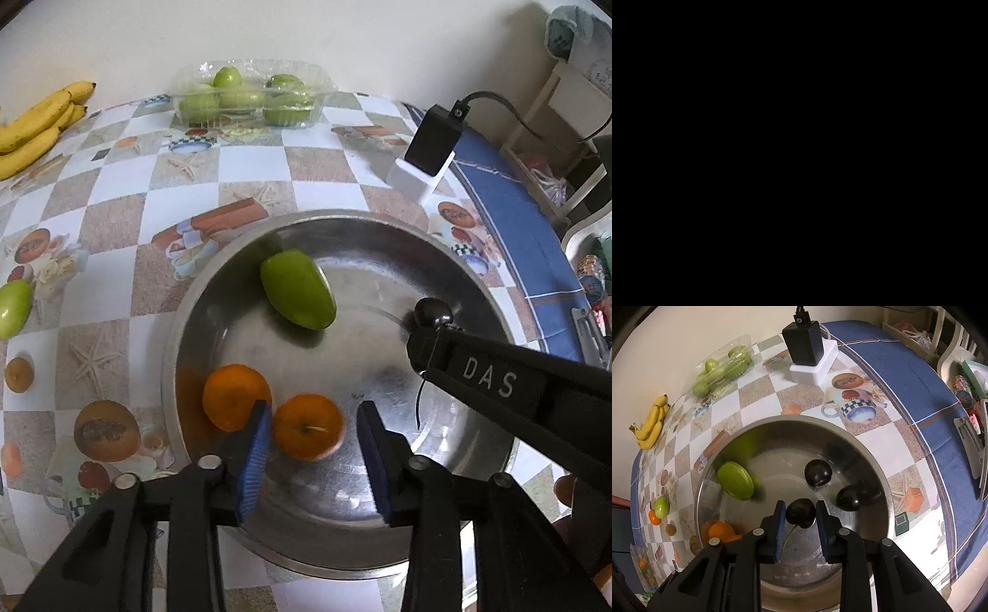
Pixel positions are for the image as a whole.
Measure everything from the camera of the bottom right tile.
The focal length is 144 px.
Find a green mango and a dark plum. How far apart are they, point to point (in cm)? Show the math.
Green mango: pixel (735, 480), depth ≈ 15.3 cm
Dark plum: pixel (800, 512), depth ≈ 11.9 cm
Offset across the image ≈ 7.8 cm
Depth offset = 15.3 − 11.9 = 3.4 cm
Total distance = √(offset across the image² + depth offset²) = √(7.8² + 3.4²) = 8.5 cm
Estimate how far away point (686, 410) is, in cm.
27.5
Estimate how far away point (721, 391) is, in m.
0.248
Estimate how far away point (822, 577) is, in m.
0.132
